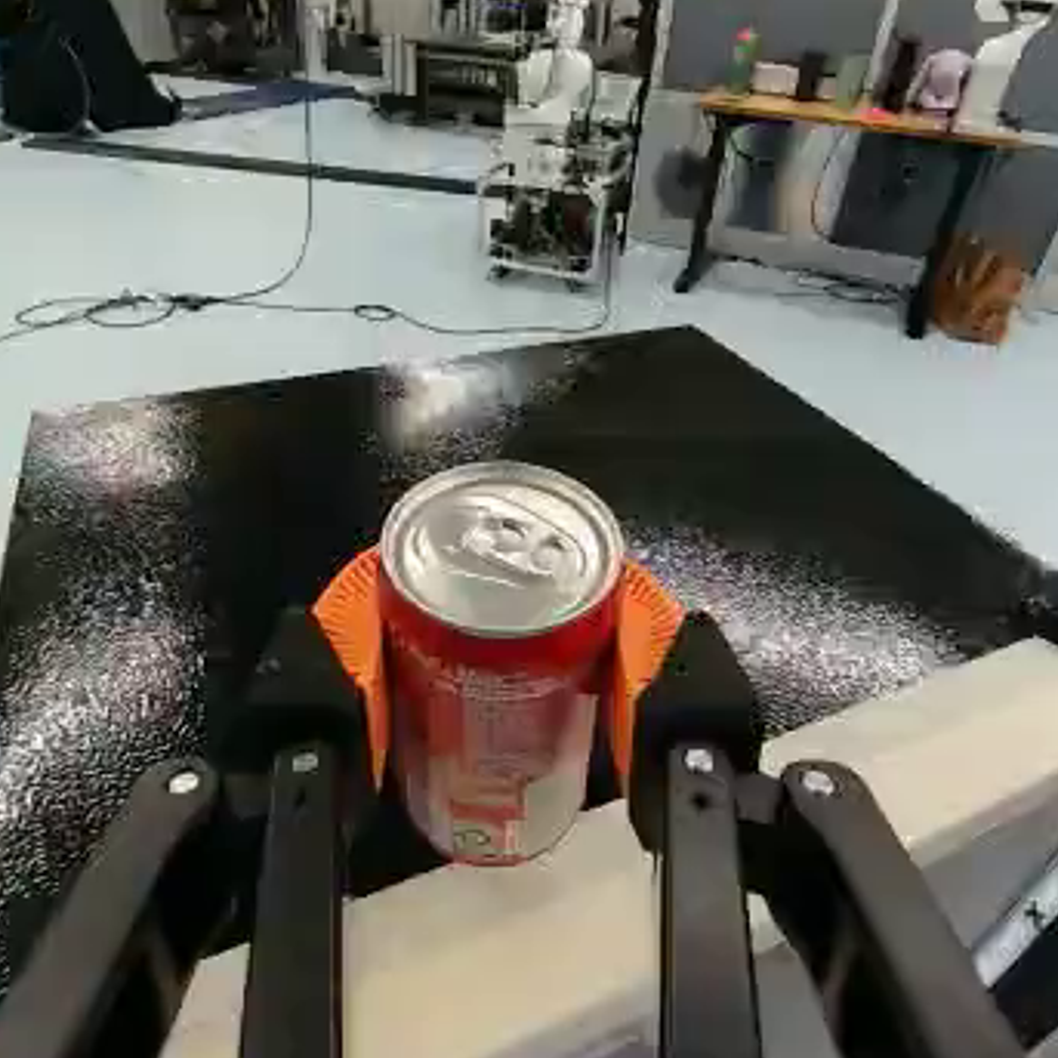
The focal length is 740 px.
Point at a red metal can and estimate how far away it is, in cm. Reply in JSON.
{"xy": [501, 553], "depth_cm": 17.5}
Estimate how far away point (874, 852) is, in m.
0.11
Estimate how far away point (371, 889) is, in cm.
22.8
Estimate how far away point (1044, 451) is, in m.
2.16
